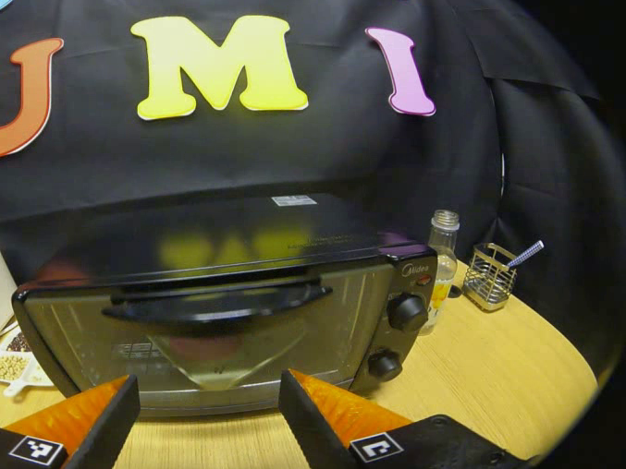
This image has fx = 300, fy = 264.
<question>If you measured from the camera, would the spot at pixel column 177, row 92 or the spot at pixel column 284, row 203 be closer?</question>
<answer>the spot at pixel column 284, row 203</answer>
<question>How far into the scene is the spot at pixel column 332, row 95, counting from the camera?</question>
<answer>approx. 56.5cm</answer>
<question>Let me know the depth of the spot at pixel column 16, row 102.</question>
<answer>approx. 28.5cm</answer>
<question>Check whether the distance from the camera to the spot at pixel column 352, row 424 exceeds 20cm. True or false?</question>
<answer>false</answer>
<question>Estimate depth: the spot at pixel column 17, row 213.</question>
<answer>approx. 33.3cm</answer>
